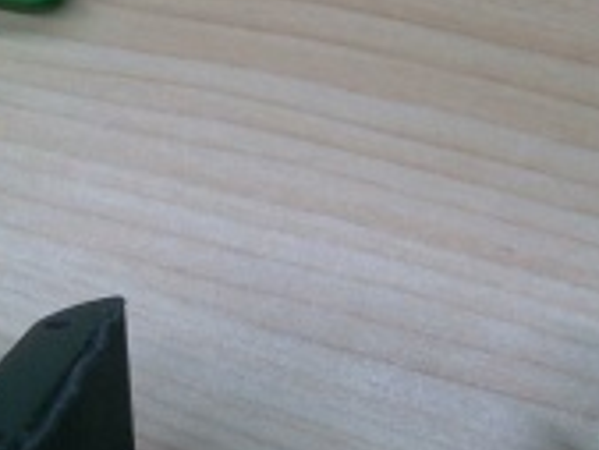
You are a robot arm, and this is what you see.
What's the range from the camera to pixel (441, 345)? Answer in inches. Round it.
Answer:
approximately 5 inches
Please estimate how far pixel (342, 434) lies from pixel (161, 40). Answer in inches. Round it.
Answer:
approximately 4 inches
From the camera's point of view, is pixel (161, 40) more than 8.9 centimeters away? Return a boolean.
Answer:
true
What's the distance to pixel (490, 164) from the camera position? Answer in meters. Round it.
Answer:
approximately 0.14 meters
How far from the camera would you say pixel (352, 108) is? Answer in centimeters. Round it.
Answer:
approximately 15 centimeters
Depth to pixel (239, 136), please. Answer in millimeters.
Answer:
approximately 143 millimeters
